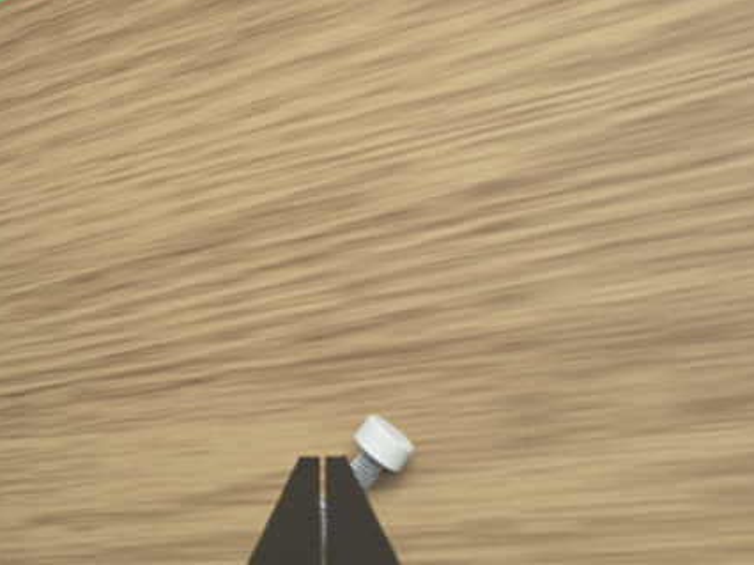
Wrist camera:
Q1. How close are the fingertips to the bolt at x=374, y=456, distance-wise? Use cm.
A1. approx 1.8 cm

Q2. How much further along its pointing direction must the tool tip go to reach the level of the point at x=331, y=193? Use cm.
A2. Close to 5.3 cm.

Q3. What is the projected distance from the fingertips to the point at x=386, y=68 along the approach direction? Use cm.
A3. Roughly 6.1 cm.

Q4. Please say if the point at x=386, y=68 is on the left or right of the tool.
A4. My answer: right.

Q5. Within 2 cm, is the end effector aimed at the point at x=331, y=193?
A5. No

